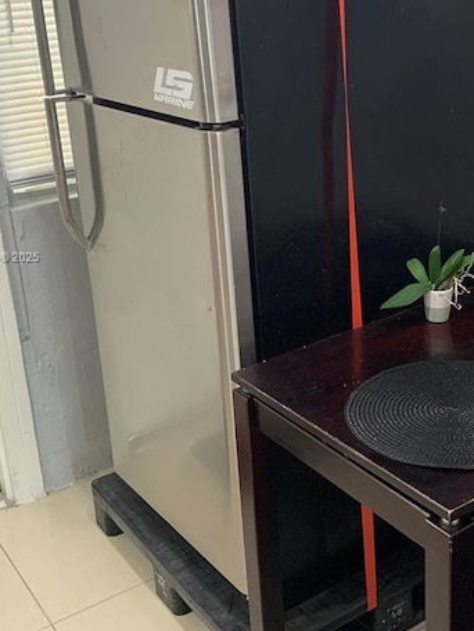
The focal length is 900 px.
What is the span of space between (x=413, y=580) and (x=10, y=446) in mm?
1225

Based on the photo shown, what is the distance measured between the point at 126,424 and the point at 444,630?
48.3 inches

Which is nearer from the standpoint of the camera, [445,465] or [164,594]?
[445,465]

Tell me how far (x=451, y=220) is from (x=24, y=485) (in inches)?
59.1

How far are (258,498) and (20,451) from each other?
1174 mm

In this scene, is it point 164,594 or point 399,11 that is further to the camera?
point 164,594

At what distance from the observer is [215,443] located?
1925mm

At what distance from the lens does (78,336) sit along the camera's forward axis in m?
2.64

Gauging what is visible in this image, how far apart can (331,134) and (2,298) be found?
117 cm

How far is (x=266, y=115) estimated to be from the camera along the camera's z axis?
1.62m

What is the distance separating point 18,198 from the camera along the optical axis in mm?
2461

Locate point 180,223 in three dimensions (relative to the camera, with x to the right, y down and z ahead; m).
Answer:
(-0.11, -0.18, 1.79)

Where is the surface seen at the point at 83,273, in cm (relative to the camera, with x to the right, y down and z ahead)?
(-43, -12, 259)

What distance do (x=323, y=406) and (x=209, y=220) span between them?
0.42 meters

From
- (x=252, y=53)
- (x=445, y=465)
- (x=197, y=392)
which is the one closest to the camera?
(x=445, y=465)

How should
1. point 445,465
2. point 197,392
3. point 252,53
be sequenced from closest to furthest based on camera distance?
point 445,465 < point 252,53 < point 197,392

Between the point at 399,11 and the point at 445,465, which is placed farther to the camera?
the point at 399,11

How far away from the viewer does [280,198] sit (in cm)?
169

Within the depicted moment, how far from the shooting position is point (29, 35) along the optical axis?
7.71ft

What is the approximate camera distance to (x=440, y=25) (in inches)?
69.5

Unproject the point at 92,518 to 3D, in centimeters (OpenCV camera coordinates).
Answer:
(-41, 57, 264)

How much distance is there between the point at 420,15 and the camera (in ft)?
5.68

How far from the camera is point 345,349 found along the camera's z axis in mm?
1693
